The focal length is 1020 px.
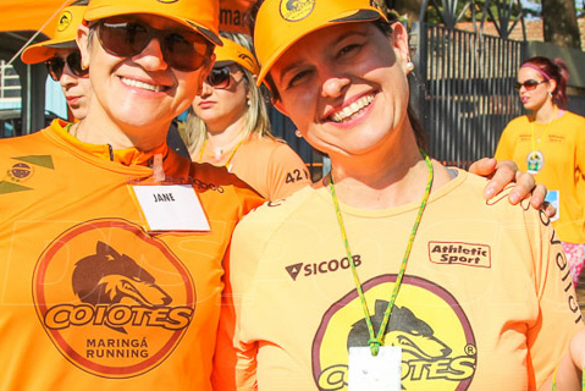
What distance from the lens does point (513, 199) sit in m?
1.94

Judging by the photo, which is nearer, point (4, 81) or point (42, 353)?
point (42, 353)

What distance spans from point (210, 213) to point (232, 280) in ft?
0.53

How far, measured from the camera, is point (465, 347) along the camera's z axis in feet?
5.94

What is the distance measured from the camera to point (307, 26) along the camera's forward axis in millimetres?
1891

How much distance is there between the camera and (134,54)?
6.99 ft

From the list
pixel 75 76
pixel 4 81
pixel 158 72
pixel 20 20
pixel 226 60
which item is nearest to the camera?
pixel 158 72

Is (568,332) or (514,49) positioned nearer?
(568,332)

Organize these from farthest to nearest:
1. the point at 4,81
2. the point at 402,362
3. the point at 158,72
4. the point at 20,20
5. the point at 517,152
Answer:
the point at 4,81 → the point at 20,20 → the point at 517,152 → the point at 158,72 → the point at 402,362

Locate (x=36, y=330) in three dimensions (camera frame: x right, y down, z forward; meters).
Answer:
(-0.49, 0.26, 1.97)

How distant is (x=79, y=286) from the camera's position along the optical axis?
78.8 inches

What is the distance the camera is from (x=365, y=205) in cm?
201

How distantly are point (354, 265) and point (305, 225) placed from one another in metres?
0.15

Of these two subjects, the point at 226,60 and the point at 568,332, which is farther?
the point at 226,60

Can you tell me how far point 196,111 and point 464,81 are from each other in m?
7.77

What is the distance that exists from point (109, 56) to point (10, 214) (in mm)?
384

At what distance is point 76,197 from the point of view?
6.81 ft

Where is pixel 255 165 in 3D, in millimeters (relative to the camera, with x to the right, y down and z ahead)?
(-138, -113, 3882)

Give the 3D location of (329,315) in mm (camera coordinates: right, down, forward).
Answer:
(68, 222, 1881)

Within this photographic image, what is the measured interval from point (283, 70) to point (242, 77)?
2107mm

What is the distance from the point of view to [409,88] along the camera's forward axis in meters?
2.11

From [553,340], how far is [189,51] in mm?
961

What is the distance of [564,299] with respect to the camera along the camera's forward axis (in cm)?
187
